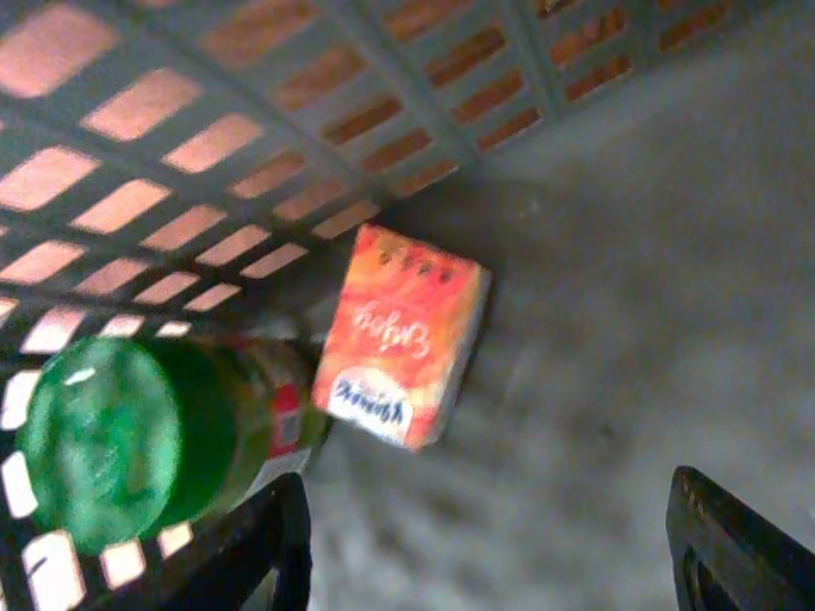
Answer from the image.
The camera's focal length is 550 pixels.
- Must the green round lid go left or right to be in the horizontal centre of the picture?
= right
- Vertically in the image, from the orange box at (413, 296) to the green round lid: up or down?
= down
- Measured against the green round lid, does the orange box at (413, 296) sit left or right in the frame?
= right
